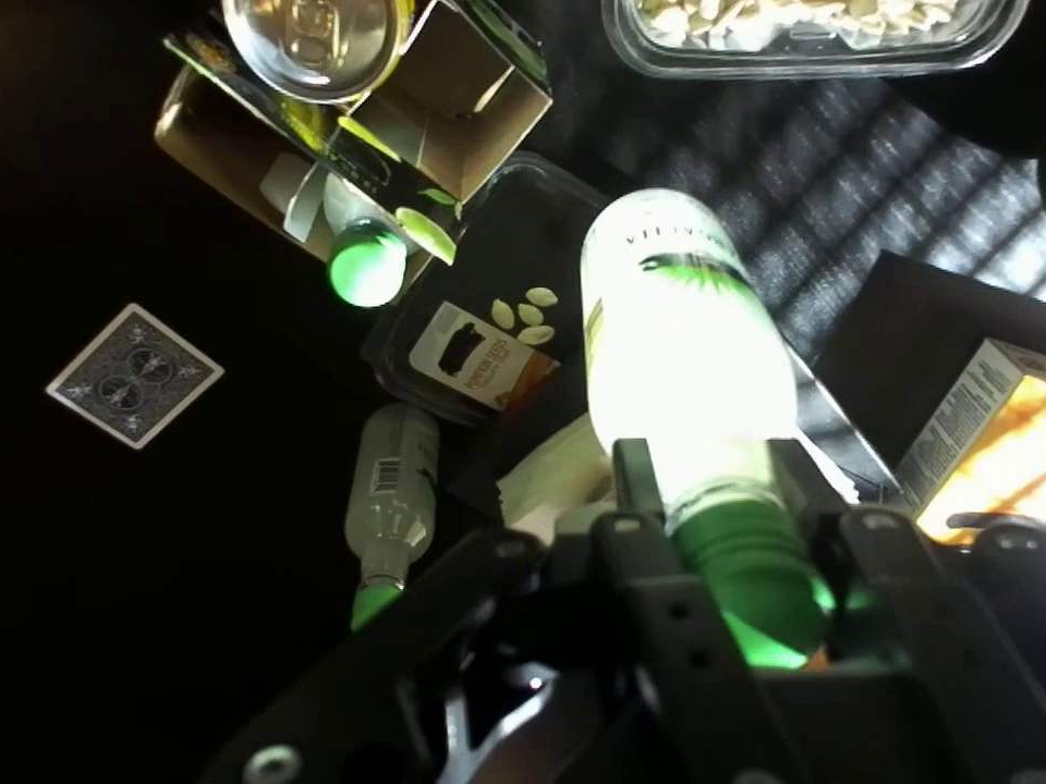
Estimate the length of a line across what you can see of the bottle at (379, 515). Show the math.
True span ~ 4.8 cm
Edges: (347, 514), (434, 518)
Span in pixels = sqrt((434 - 347)**2 + (518 - 514)**2) = 87 px
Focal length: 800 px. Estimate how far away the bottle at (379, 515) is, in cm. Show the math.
Depth = focal length * true span / span in pixels = 800 * 4.8 / 87 = 44.1 cm
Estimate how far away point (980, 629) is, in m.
0.094
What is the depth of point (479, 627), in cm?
10.4
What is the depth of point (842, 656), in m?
0.127
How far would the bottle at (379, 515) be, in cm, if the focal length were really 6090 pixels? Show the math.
Depth = focal length * true span / span in pixels = 6090 * 4.8 / 87 = 336.0 cm
